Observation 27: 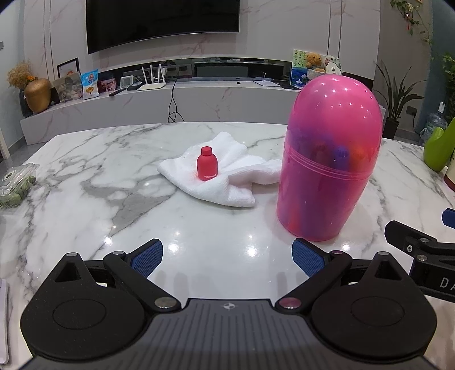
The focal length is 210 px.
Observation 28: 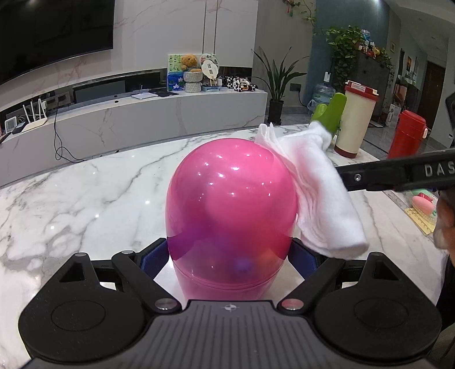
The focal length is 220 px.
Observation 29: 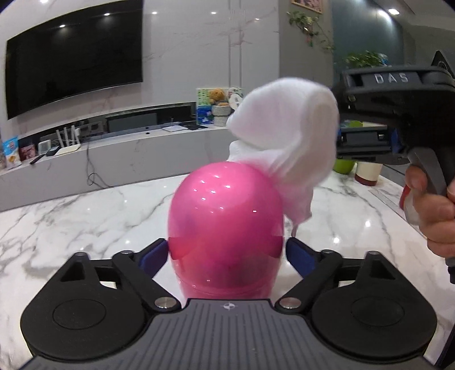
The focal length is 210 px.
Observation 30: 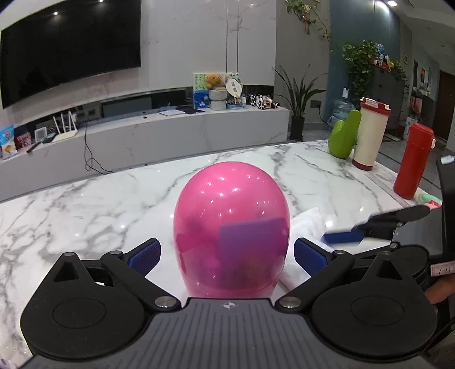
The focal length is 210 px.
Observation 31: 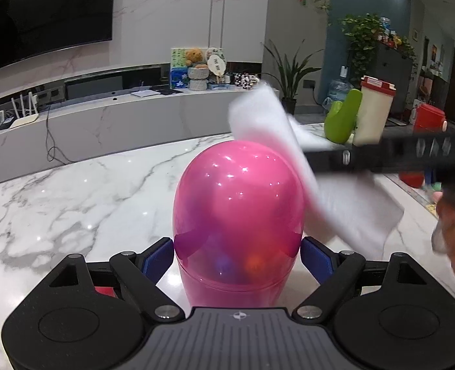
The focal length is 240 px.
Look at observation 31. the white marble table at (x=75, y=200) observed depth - 330 mm.
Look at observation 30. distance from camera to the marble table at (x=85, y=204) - 348 mm.
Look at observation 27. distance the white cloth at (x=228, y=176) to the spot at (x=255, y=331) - 196 mm.
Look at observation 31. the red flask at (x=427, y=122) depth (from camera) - 342 mm.
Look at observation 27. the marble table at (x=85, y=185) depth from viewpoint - 272 mm.
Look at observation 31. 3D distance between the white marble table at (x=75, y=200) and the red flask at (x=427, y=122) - 648 mm.
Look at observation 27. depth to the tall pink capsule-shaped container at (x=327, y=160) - 147 mm.
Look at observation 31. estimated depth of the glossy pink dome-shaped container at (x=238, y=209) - 106 mm.
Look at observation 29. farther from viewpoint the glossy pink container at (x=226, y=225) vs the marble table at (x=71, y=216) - The marble table.
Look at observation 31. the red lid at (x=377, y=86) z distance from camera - 431 mm.
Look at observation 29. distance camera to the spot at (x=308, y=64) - 1757 mm.
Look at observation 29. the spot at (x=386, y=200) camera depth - 390 mm.
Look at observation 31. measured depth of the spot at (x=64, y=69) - 1166 mm.
